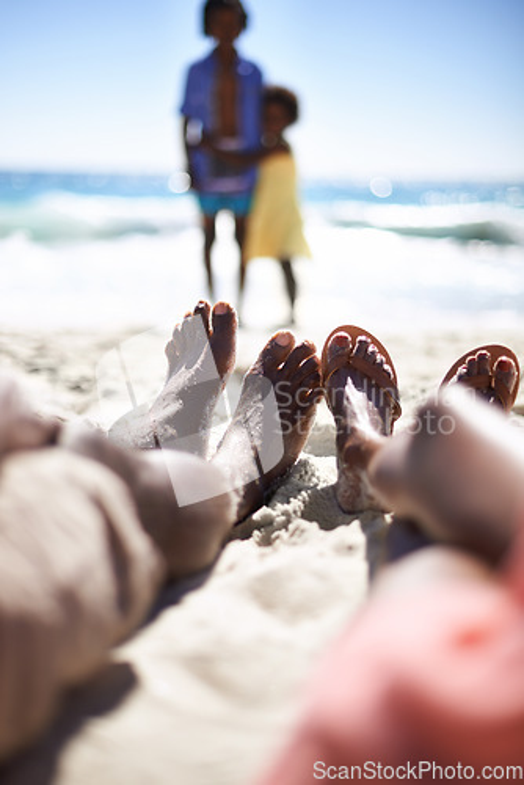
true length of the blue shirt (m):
0.55
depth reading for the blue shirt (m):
3.87
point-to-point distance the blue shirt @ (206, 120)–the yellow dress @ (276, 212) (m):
0.48
